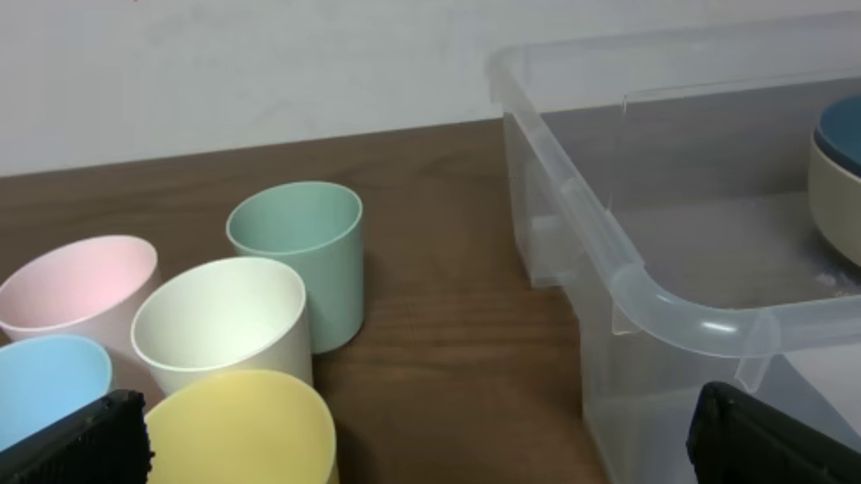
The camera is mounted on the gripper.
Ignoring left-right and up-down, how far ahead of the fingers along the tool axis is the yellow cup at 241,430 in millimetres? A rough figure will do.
Around 95 mm
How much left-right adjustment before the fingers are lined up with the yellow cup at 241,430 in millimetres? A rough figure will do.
Left: 66 mm
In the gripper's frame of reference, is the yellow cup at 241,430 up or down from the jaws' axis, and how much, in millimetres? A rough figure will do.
Down: 104 mm
